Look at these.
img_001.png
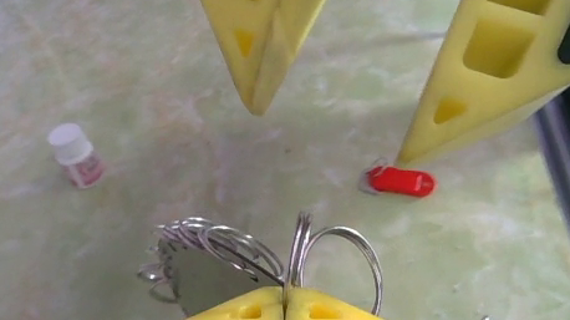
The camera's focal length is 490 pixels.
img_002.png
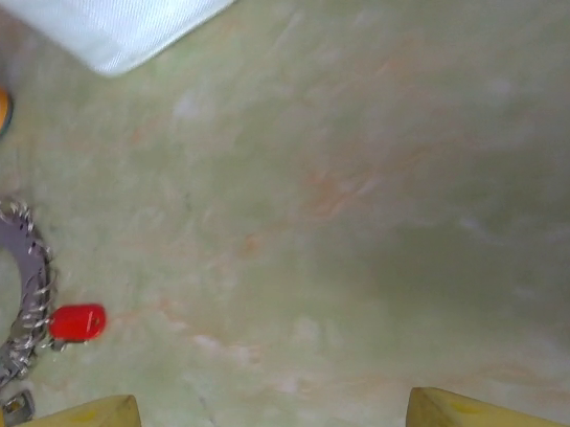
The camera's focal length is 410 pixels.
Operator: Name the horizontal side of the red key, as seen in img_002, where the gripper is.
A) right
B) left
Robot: A) right
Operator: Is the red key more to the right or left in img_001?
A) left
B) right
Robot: B) right
